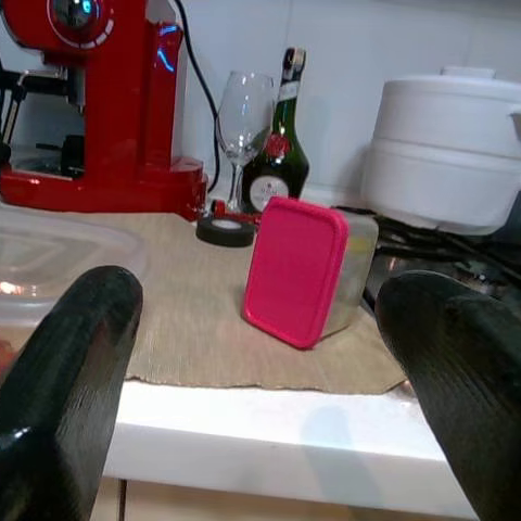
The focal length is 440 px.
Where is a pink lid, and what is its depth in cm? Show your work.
Location: (303, 236)
Edge pixels: (278, 337), (311, 204)
Size in the image = sqrt((311 - 278)^2 + (337 - 204)^2) = 137 px
Physical size: about 9.4 cm
Depth = focal length * physical size / size in the image = 440 * 9.4 / 137 = 30.2 cm
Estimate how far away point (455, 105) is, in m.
0.50
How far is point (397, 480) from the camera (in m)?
0.22
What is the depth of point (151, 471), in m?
0.22
